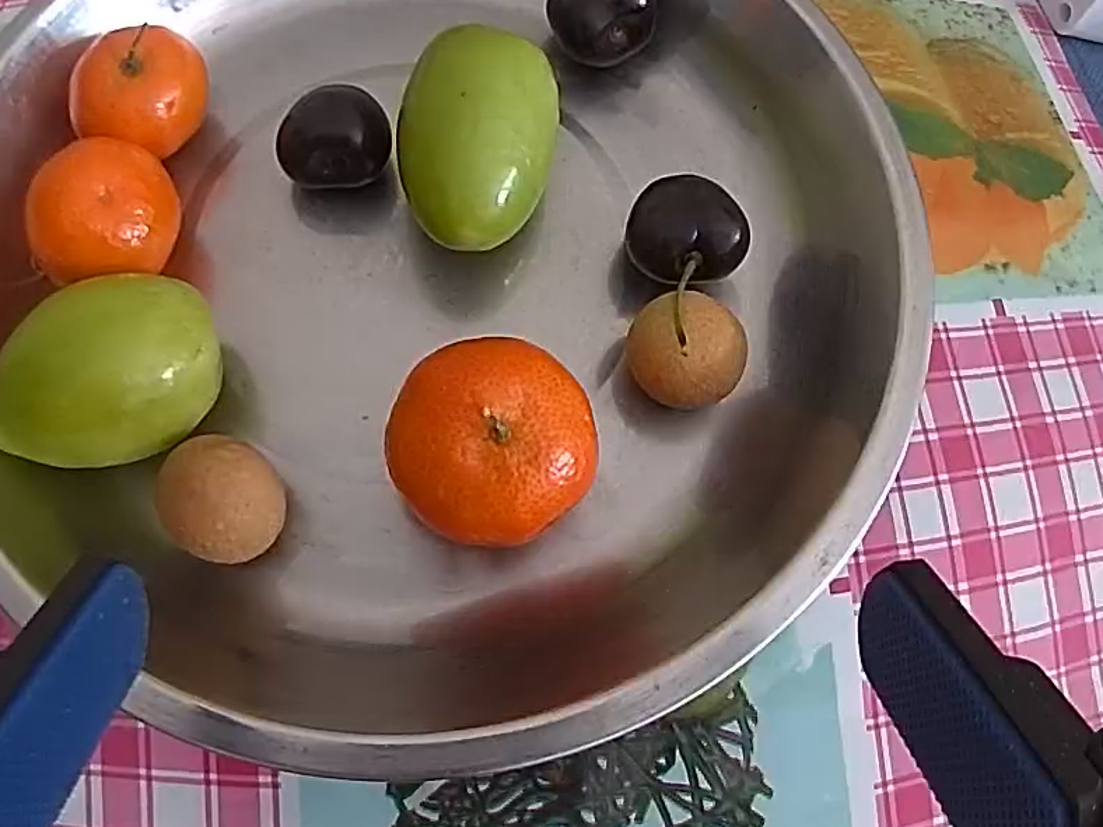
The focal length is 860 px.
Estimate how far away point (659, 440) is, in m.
0.183
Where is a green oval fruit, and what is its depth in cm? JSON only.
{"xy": [476, 135], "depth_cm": 18.0}
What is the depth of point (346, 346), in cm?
19.2
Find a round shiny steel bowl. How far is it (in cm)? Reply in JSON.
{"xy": [382, 652], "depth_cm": 15.9}
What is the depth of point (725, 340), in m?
0.173
